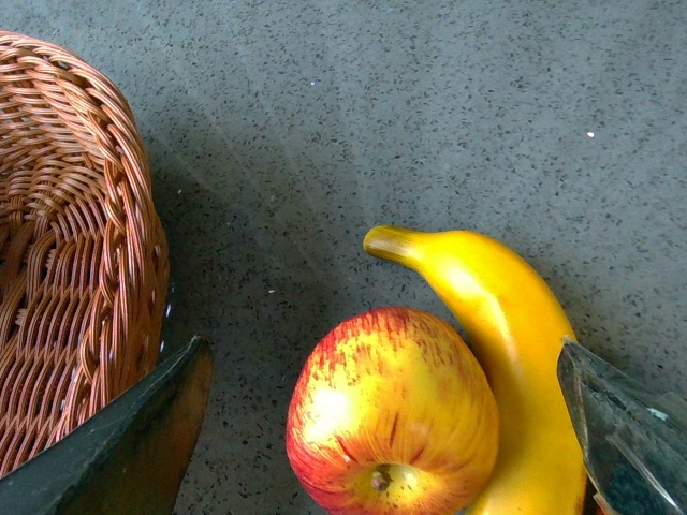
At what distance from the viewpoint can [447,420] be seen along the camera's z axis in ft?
0.409

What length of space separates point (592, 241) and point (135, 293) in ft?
0.664

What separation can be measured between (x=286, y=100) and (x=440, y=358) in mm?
190

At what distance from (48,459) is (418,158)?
20.9 centimetres

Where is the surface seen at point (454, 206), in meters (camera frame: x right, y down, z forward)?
(0.058, -0.029, 0.222)

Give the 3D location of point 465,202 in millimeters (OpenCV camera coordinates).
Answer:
(64, -31, 222)

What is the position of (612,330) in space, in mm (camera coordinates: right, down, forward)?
(123, 31, 193)

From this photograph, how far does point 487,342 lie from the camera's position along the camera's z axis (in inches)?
6.67

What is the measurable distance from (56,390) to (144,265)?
10.4cm

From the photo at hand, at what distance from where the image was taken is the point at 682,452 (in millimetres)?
66

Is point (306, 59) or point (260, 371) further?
point (306, 59)

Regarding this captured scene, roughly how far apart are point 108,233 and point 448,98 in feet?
0.620

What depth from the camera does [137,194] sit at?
15.8 cm

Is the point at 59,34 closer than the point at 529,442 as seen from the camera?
No

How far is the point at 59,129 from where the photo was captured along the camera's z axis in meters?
0.234

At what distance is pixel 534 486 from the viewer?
142 millimetres

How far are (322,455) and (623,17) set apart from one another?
0.283 m

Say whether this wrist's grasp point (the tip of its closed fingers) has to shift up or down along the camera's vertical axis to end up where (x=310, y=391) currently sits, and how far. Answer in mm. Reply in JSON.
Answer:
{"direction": "down", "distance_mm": 19}

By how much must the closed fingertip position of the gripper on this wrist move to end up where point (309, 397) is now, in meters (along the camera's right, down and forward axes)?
(-0.019, 0.021, 0.033)

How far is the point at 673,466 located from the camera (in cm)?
6.8

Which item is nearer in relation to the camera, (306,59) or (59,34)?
(306,59)

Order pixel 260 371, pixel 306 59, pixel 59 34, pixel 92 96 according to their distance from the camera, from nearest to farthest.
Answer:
pixel 92 96 < pixel 260 371 < pixel 306 59 < pixel 59 34

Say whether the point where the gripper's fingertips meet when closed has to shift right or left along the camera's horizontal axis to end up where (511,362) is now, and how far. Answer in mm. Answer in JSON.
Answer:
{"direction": "right", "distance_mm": 55}

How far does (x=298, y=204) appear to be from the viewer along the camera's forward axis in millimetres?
235

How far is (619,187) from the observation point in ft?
0.696

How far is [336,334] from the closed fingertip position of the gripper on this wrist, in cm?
4.8

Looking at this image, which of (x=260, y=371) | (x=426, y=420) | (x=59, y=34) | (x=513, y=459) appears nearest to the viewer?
(x=426, y=420)
